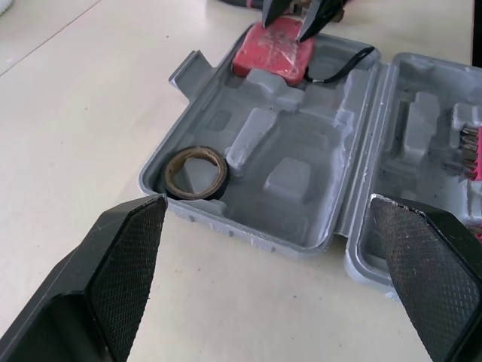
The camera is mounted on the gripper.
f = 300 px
gripper opening for the dark tape roll near 175,164 ... 42mm
distance the dark tape roll near 175,164 to the case near 309,148 ... 93mm
measured depth of the case near 309,148 ... 210mm
